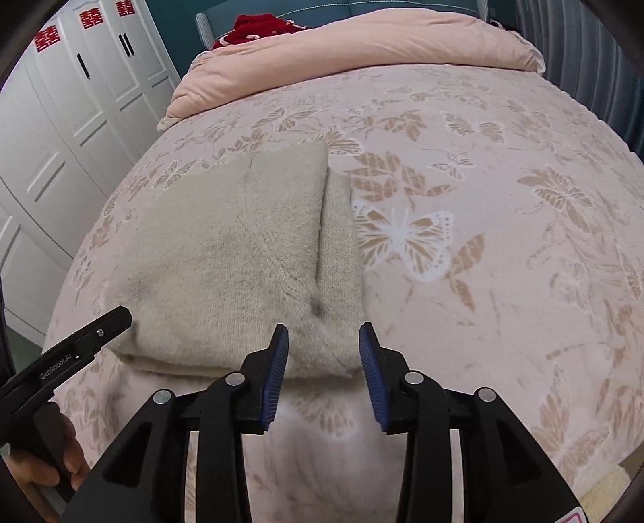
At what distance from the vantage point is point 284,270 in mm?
153

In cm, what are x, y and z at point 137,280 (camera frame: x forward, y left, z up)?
(17.5, 16.4, -0.9)

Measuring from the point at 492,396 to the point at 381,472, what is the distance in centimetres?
11.5

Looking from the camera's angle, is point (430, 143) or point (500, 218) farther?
point (430, 143)

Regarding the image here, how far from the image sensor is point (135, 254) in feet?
0.632

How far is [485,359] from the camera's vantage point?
0.151m

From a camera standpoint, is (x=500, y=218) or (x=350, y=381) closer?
(x=350, y=381)

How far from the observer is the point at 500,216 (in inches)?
8.52

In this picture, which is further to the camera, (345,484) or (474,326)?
(474,326)

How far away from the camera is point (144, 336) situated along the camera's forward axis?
0.157 meters

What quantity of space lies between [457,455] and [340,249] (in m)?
0.173

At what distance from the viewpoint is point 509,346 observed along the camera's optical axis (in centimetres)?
14.9

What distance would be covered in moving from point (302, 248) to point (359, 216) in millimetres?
114

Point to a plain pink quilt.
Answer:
(362, 48)

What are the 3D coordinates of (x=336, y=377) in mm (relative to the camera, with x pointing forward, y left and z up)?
(171, -9, -79)

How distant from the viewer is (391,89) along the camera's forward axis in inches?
18.52

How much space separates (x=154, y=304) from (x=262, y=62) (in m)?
0.847

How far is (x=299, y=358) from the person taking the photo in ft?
0.451
